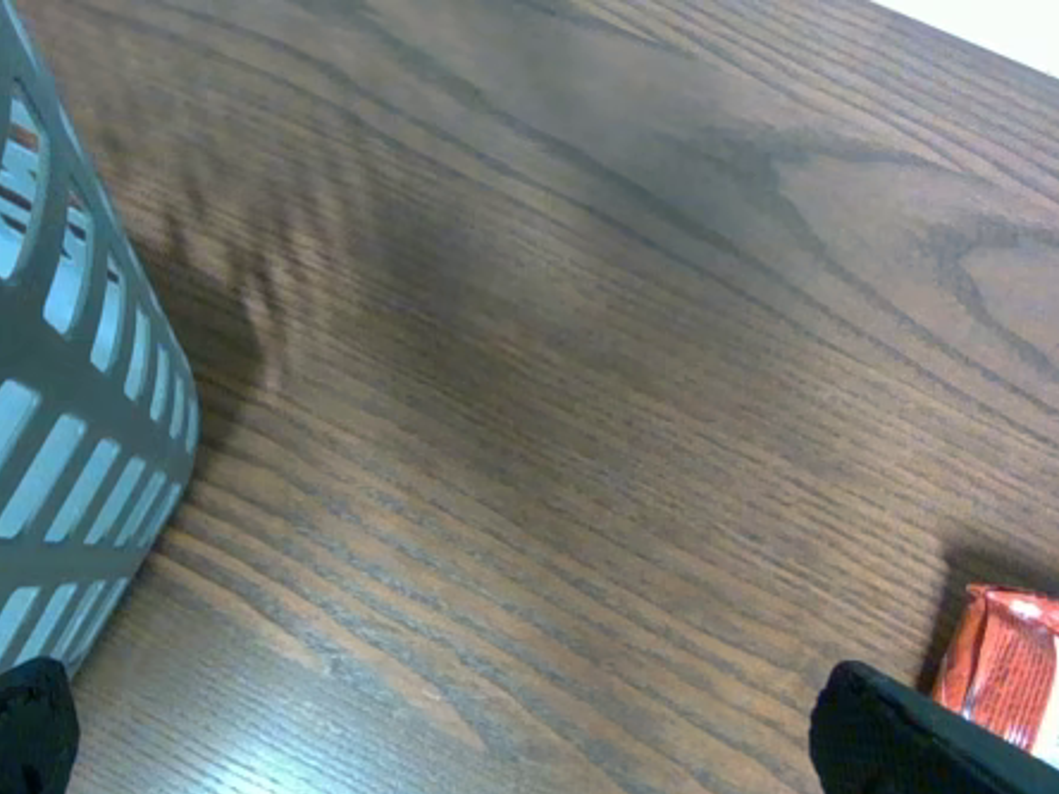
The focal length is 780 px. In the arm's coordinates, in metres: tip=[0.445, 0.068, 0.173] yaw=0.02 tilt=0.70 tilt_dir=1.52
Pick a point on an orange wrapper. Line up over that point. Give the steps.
Orange wrapper: pixel (1038, 659)
Spot straight below the gripper: (406, 654)
Error right in the picture ~ 0.201 m
Error up in the picture ~ 0.000 m
Picture right, in the arm's axes = (cos(yaw), sin(yaw)) = (cos(0.02), sin(0.02)) = (1.000, 0.020)
Picture up, in the arm's axes = (-sin(yaw), cos(yaw)) = (-0.020, 1.000)
Move = error right * picture right + error up * picture up = 0.201 * (1.000, 0.020) + 0.000 * (-0.020, 1.000) = (0.201, 0.004) m
New position = tip + move = (0.445, 0.068) + (0.201, 0.004) = (0.646, 0.072) m
Length of the move = sqrt(0.201**2 + 0.004**2) = 0.201 m
Lined up before the move (within 0.02 m)? 0.201 >= 0.02, so no
